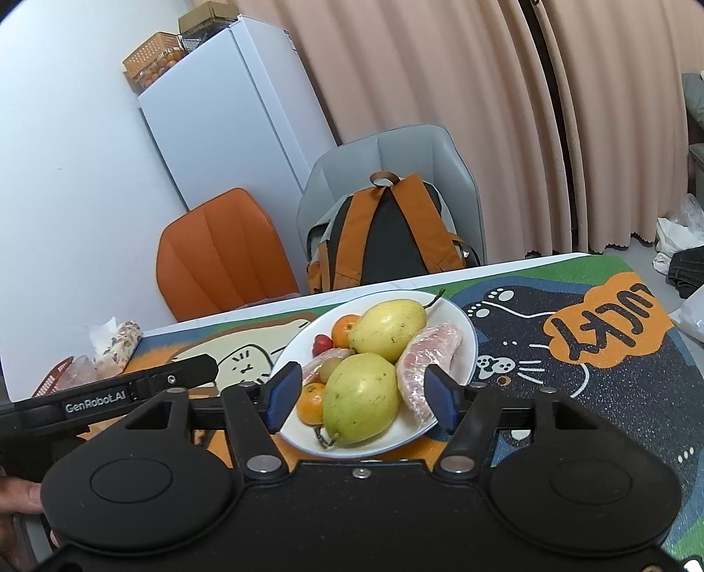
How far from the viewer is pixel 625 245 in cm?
130.4

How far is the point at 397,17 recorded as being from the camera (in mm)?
984

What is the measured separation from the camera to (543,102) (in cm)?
103.5

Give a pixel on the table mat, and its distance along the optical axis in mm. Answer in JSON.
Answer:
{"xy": [615, 396], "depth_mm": 200}

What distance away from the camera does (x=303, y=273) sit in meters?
1.13

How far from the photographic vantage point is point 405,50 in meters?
1.07

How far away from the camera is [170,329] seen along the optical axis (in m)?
0.63

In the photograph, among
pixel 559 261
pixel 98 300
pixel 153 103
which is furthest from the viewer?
pixel 153 103

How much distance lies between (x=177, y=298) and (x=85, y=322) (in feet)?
1.19

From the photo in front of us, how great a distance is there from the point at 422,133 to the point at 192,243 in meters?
0.83

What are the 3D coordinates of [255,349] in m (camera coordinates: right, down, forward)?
(-0.152, 0.085, 0.447)

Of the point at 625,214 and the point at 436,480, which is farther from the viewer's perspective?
the point at 625,214

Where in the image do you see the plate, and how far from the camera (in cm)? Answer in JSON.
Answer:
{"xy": [461, 325], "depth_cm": 29.2}

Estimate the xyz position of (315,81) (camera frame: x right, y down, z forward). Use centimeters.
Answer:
(-20.2, -90.6, 121.0)

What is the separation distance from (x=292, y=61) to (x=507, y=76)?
87.0 centimetres

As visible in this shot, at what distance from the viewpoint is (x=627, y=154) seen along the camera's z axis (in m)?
1.04

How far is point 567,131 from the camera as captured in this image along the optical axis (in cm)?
108.6

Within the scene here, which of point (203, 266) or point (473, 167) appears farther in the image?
point (473, 167)

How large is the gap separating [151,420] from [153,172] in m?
1.28
